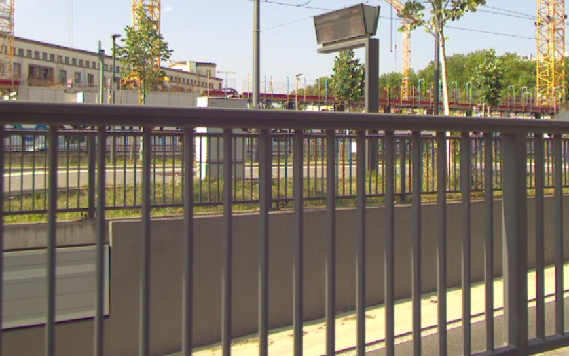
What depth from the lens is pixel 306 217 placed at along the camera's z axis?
8983 millimetres

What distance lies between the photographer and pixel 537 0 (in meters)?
75.8

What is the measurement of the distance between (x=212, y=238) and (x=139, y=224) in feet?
3.33

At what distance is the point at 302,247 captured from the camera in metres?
8.95

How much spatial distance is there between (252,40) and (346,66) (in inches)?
205

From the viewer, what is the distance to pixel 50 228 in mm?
7056

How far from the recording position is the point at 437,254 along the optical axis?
10.5 m

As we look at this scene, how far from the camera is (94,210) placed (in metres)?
8.18

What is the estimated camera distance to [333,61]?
31.0 m

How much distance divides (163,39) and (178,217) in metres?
18.0

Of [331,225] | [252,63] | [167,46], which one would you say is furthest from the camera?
[252,63]

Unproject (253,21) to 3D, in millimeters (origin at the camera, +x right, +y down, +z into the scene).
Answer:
(-1351, -6513, 27620)

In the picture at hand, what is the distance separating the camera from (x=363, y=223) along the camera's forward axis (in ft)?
31.2

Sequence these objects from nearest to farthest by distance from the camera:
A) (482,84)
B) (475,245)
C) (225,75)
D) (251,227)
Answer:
(251,227) → (475,245) → (482,84) → (225,75)

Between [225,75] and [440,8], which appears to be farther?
[225,75]

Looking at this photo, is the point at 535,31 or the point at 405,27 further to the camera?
the point at 535,31

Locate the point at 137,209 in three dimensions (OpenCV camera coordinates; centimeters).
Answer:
(-192, 39, 834)

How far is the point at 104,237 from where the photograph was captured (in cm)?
741

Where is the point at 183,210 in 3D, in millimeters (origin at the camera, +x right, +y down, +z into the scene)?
(-1295, 391, 8232)

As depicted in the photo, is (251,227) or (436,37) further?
(436,37)

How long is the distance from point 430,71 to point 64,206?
9004 mm

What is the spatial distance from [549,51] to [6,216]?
3026 inches

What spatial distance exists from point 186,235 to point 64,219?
4.88 feet
